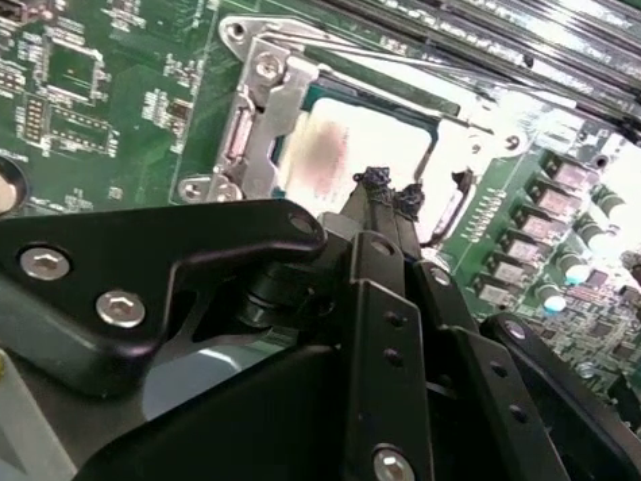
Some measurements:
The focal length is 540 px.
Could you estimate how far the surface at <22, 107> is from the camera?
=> 6.9 inches
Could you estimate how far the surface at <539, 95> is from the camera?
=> 6.5 inches
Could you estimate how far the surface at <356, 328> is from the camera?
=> 3.3 inches
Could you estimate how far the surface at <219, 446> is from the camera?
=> 2.5 inches
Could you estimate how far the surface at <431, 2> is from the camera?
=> 6.0 inches
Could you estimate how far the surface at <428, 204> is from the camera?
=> 7.0 inches
